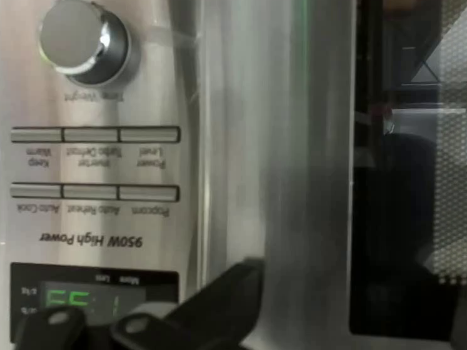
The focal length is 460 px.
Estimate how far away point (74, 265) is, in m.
0.169
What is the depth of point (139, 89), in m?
0.161
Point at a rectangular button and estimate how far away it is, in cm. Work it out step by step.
Position in the image: (132, 194)
Opposite edges: (119, 194), (177, 194)
Size in pixels = 177 − 119 = 58 px
True size ≈ 2.1 cm
Depth = focal length × true size / size in pixels = 460 × 2.1 / 58 = 16.7 cm
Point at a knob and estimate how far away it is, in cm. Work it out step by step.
Position in the image: (85, 37)
Opposite edges: (65, 75), (105, 9)
Size in pixels = √((105 − 65)² + (75 − 9)²) = 77 px
True size ≈ 2.6 cm
Depth = focal length × true size / size in pixels = 460 × 2.6 / 77 = 15.5 cm
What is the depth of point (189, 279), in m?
0.160
